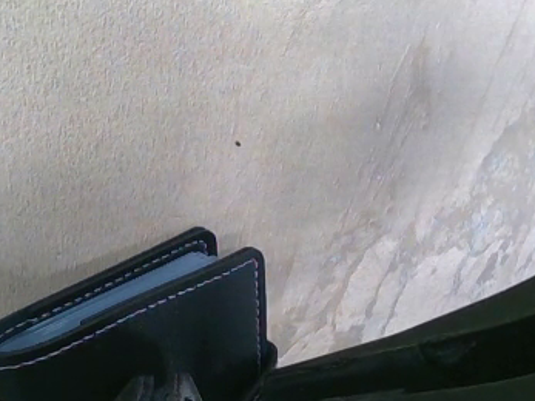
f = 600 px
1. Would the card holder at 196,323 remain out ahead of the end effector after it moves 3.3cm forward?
No.
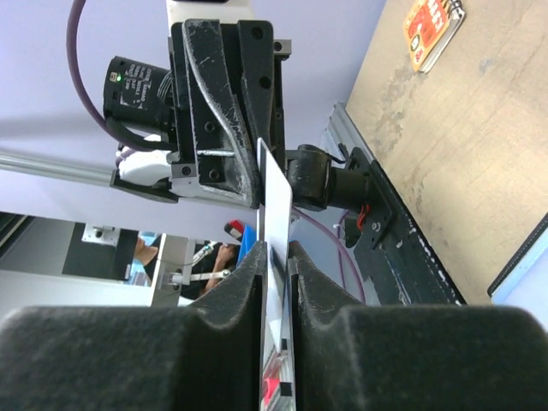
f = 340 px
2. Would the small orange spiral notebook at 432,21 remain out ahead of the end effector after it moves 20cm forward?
Yes.
